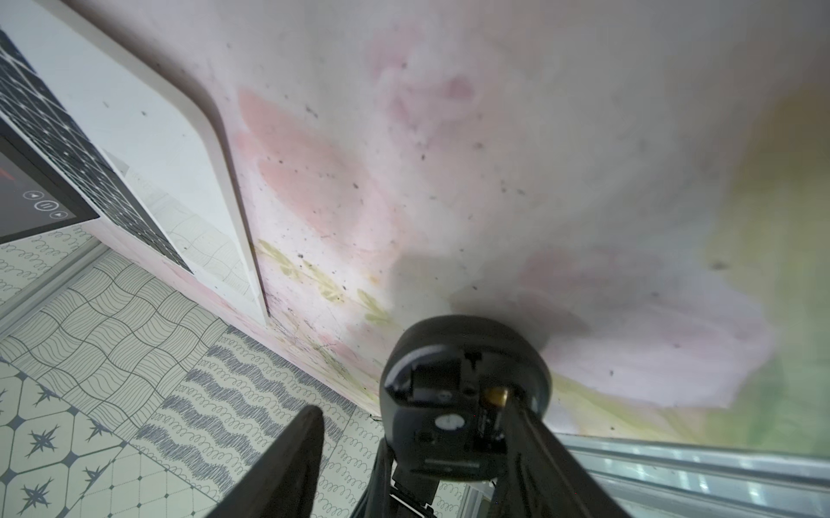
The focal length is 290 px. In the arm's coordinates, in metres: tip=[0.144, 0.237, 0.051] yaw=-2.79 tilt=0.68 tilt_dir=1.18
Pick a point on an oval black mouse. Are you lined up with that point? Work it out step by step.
Oval black mouse: pixel (467, 359)
Spot straight below the gripper: (422, 398)
Gap right in the picture ≈ 0.009 m
Gap up in the picture ≈ 0.013 m
Picture right, in the arm's axes = (cos(yaw), sin(yaw)) = (cos(-2.79), sin(-2.79)) = (-0.939, -0.344)
Picture up, in the arm's axes = (-sin(yaw), cos(yaw)) = (0.344, -0.939)
Move = gap right × picture right + gap up × picture up = 0.009 × (-0.939, -0.344) + 0.013 × (0.344, -0.939) = (-0.004, -0.015) m
Target = tip + move = (0.144, 0.237) + (-0.004, -0.015) = (0.140, 0.222) m
Length of the move = √((-0.004)² + (-0.015)²) = 0.016 m
Lined up (within 0.02 m)? 0.016 < 0.02, so yes
